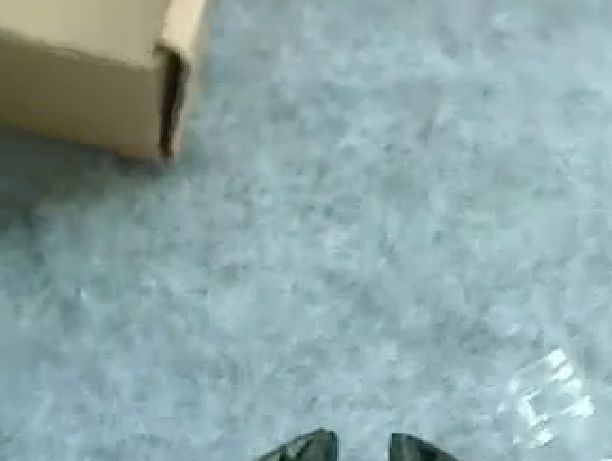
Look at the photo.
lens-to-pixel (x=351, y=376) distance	182 millimeters.
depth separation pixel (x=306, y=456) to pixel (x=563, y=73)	106 millimeters.
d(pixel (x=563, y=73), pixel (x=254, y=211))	91 millimeters.
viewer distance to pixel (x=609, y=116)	217 millimeters.
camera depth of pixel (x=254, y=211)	191 millimeters.
